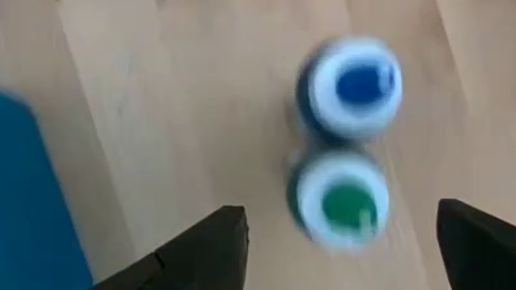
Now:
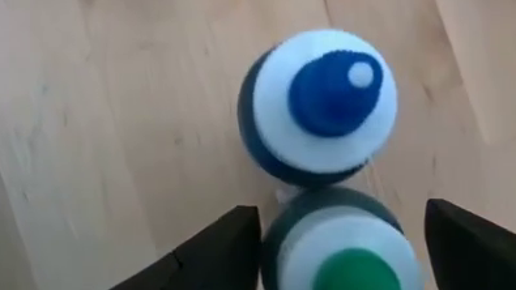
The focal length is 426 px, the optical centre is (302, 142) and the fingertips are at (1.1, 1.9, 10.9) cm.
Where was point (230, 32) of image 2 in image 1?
[272, 23]
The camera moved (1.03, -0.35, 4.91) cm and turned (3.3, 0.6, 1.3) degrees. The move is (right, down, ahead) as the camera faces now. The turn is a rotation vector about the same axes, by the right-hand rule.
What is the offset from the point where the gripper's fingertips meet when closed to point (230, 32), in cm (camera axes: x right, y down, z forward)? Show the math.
Match in image 1: (272, 23)
Lens distortion: small
Corrected for the turn = (272, 23) rotated by (-3.3, -0.6, -1.3) degrees = (266, 50)
Disparity in x = 266 - 230 = 36 px
Pixels from centre = 266 - 302 = -36 px
Depth = (focal length * move right - pixels from centre * move ahead) / disparity = (426 * 1.03 - (-36) * 4.91) / 36 = (438.78 - (-176.76)) / 36 = 615.54 / 36 = 17.1 cm
Right of the camera = (x - centre x) * depth / focal length = (230 - 302) * 17.1 / 426 = -2.9 cm
Down from the camera = (y - centre y) * depth / focal length = (32 - 142) * 17.1 / 426 = -4.4 cm
Offset = (right, down, depth) - fingertips = (-2.9, -4.4, 17.1) - (1.1, 1.9, 10.9) = (-4.0, -6.3, 6.2) cm
Between the fingers? no
